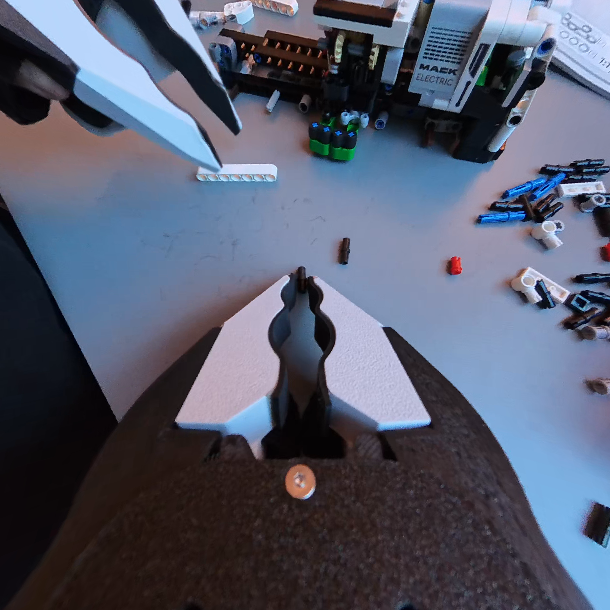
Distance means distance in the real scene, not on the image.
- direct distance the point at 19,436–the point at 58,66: 168 mm
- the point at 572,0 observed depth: 186 mm
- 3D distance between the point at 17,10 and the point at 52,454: 187 mm
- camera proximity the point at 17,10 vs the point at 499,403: the point at 17,10
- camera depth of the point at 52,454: 135 mm
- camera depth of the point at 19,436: 130 mm
